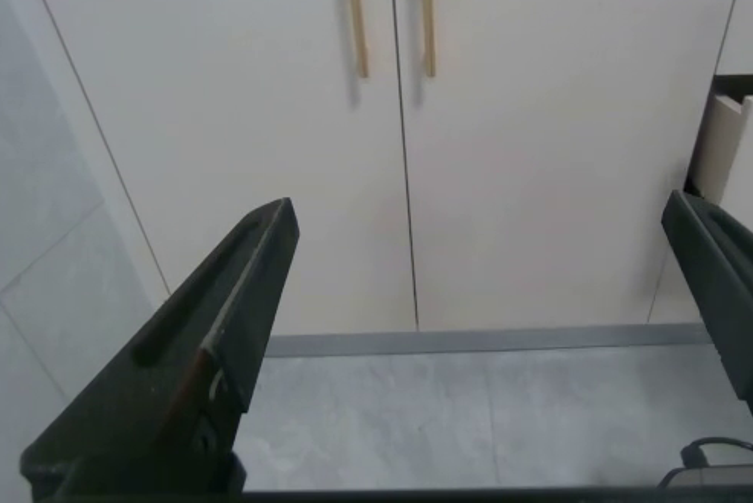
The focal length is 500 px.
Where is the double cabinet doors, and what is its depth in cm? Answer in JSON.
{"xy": [265, 135], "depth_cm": 63.2}
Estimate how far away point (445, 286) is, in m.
0.80
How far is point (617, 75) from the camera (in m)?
0.60
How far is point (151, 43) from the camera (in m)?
0.56
